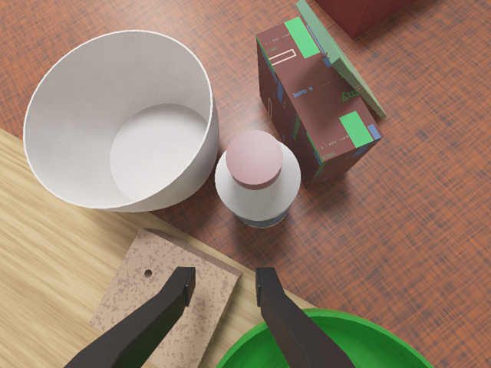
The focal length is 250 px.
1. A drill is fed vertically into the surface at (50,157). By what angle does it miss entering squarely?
87°
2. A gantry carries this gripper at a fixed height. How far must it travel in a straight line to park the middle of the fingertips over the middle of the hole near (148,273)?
69 millimetres
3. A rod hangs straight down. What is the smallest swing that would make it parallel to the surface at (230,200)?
33°
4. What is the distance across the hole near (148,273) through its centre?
6 millimetres
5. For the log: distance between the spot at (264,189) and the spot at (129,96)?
204 millimetres
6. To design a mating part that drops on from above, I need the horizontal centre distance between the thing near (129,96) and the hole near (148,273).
119 millimetres
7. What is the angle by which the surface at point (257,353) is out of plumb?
50°
